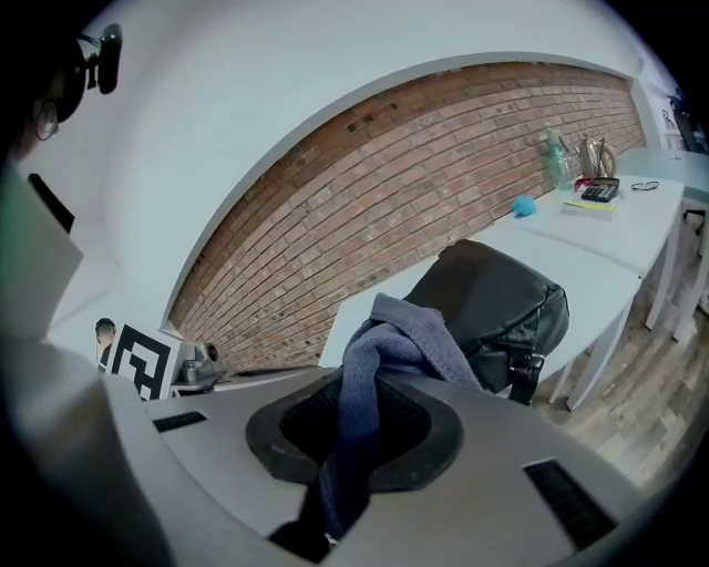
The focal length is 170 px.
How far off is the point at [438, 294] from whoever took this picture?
299 mm

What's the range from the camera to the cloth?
96 mm

